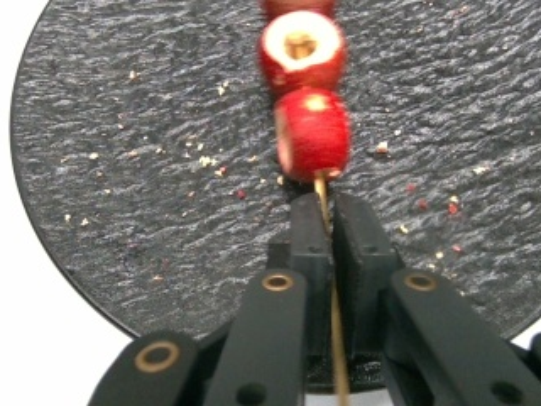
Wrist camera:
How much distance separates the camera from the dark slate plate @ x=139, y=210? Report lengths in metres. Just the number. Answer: 0.119
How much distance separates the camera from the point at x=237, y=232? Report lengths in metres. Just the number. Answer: 0.119
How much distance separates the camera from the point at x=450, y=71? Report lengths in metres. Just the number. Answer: 0.137
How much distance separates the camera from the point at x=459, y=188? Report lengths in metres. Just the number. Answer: 0.119
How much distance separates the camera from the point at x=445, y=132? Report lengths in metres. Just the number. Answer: 0.129
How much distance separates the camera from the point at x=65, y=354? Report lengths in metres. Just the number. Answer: 0.121
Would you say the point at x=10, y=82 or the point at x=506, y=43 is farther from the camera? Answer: point at x=10, y=82
